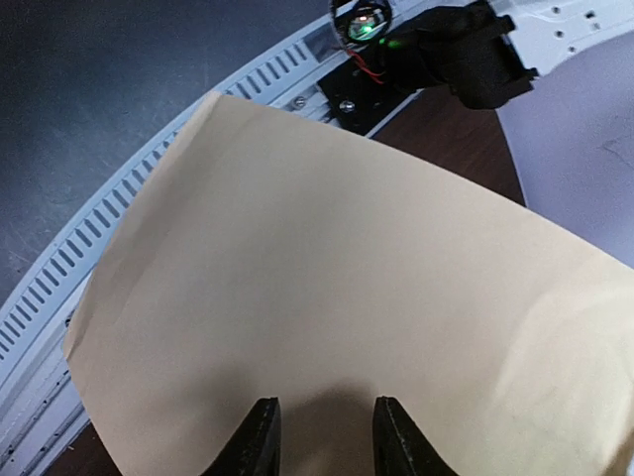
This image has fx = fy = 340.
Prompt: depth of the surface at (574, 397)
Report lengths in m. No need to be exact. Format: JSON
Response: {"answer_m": 0.07}

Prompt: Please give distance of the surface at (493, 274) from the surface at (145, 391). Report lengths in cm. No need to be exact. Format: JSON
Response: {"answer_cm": 16}

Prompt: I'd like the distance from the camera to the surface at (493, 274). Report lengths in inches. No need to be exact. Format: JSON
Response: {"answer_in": 4}

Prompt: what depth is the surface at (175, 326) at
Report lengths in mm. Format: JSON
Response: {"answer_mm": 145}

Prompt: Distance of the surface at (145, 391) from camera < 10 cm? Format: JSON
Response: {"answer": false}

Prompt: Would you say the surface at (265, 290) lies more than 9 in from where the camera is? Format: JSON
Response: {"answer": false}

